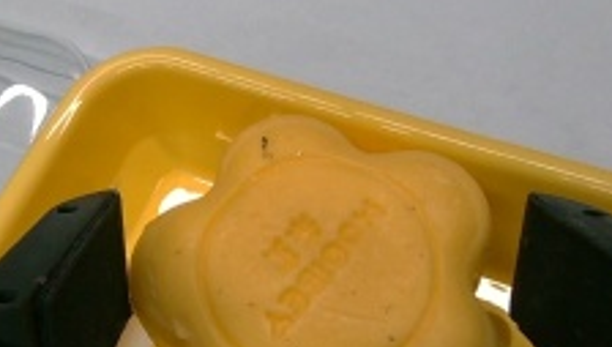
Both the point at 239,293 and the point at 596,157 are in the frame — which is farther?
the point at 596,157

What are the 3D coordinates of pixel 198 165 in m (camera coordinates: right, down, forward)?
(-0.026, -0.002, 0.144)

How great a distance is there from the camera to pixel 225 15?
0.182 metres

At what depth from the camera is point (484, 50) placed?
17.1cm

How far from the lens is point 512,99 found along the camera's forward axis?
16.3 centimetres

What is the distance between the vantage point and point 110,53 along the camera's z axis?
0.178 m

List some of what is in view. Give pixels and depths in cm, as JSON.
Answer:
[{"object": "flower-shaped soap", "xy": [321, 299], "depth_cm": 9.1}]

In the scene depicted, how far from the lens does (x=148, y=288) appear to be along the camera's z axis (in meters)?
0.092

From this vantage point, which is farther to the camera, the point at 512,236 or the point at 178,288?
the point at 512,236

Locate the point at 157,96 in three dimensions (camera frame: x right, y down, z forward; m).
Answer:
(-0.034, -0.017, 0.133)

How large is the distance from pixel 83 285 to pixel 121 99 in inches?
2.51

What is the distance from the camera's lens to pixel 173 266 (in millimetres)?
96

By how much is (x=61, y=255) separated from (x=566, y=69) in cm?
14.3

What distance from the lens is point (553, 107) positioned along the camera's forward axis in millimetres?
161

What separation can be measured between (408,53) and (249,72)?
0.207ft

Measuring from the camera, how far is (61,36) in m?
0.182

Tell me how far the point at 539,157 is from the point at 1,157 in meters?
0.138

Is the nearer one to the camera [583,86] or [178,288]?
[178,288]
